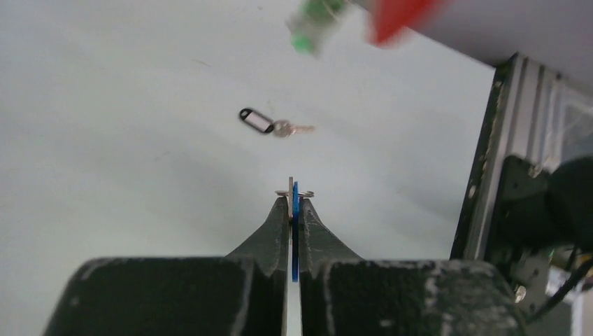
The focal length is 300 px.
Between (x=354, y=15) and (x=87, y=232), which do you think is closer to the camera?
(x=87, y=232)

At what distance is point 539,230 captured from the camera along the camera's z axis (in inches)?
12.58

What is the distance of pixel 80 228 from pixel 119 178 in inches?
2.41

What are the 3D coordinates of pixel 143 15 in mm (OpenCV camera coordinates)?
(-219, -215, 421)

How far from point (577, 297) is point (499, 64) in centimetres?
37.9

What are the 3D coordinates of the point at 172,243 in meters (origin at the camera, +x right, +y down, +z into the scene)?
(-0.129, 0.077, 0.306)

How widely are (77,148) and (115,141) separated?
39mm

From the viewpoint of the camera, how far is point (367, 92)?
0.43 m

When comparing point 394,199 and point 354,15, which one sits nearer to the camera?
point 394,199

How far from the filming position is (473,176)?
400 millimetres

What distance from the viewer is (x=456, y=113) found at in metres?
0.44

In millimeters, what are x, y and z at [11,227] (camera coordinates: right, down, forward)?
(-280, 58, 291)

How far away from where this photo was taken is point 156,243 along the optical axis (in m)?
0.30

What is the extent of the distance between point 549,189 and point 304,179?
0.820 feet

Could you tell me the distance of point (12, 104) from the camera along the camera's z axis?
34.0 centimetres

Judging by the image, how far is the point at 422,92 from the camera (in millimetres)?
443

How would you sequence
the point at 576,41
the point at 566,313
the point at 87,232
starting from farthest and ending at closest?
the point at 576,41 → the point at 566,313 → the point at 87,232

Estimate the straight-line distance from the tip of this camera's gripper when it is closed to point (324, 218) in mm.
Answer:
199

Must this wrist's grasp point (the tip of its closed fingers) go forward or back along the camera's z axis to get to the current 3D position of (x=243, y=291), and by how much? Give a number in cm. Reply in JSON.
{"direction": "back", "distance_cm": 11.4}

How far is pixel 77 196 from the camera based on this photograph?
311 mm

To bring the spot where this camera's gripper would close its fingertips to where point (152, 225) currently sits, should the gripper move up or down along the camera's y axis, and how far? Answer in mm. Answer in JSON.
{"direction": "down", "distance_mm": 41}

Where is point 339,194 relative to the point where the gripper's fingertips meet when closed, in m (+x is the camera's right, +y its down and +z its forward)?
(0.050, 0.012, 0.207)

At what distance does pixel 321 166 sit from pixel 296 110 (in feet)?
0.27

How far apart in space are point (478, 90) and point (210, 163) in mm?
415

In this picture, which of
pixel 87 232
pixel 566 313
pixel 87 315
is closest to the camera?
pixel 87 315

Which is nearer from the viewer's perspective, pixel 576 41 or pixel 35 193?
pixel 35 193

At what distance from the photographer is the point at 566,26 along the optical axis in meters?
0.45
